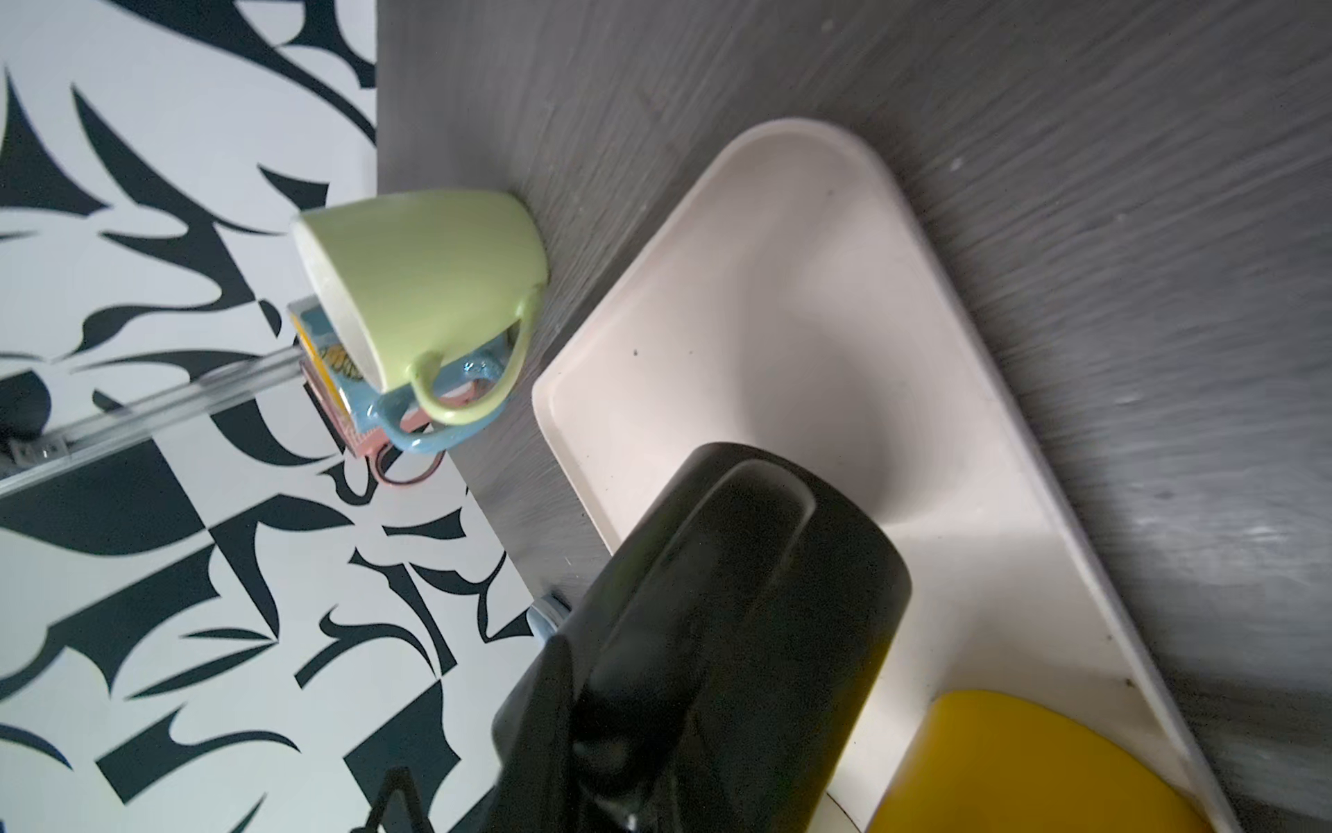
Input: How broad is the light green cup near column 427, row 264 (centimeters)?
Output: About 12 cm
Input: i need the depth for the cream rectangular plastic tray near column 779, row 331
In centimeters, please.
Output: About 17 cm
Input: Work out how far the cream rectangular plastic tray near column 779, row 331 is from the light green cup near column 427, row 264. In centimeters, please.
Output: About 16 cm
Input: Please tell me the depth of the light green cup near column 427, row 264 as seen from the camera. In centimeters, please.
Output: About 21 cm
